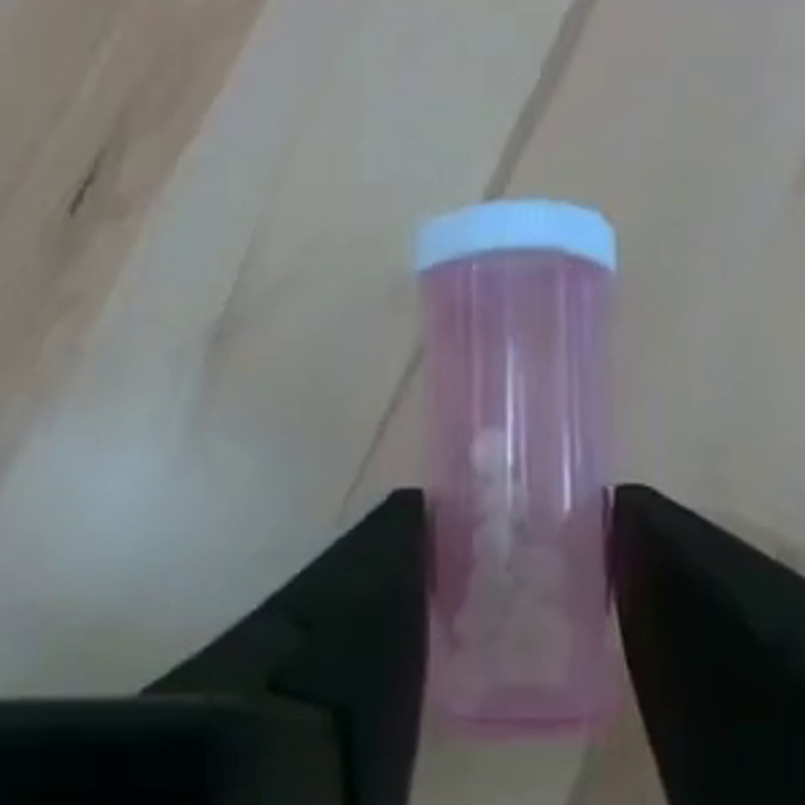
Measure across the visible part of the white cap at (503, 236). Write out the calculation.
Real span ~ 2.5 cm
Edges: (416, 238), (614, 235)
Apparent span = sqrt((614 - 416)**2 + (238 - 235)**2) = 198 px
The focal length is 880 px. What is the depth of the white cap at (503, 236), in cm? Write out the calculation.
Distance from the camera = focal length * real span / apparent span = 880 * 2.5 / 198 = 11.1 cm
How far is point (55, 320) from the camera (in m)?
0.122
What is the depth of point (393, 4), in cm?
13.6
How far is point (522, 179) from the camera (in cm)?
13.2
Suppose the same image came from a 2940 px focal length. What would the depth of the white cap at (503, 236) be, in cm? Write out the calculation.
Distance from the camera = focal length * real span / apparent span = 2940 * 2.5 / 198 = 37.1 cm
